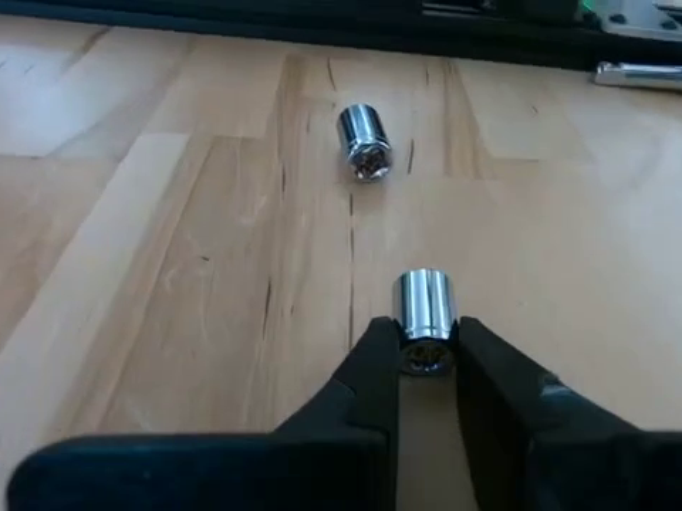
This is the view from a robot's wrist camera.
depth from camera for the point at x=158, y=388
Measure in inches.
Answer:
Depth: 3 inches.
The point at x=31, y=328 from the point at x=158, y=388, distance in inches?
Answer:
Somewhere around 1 inch.
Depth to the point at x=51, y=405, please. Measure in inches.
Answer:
It's 3 inches away.
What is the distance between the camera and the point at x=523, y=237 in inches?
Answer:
The depth is 5 inches.
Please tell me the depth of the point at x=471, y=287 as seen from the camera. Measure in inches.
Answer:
Close to 4 inches.
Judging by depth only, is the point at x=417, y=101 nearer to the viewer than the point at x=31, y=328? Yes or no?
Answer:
no
